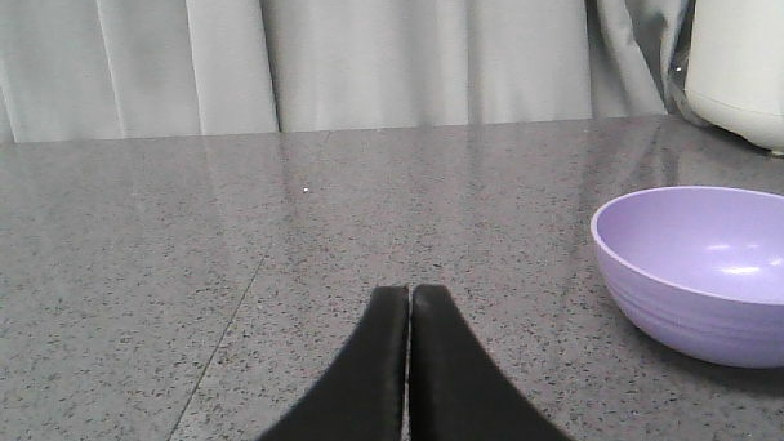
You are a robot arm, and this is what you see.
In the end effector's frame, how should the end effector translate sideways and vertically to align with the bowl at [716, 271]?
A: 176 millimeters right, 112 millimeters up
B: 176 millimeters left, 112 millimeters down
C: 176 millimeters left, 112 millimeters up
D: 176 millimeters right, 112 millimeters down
D
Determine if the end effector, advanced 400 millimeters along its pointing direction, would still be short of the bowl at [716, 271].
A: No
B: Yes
A
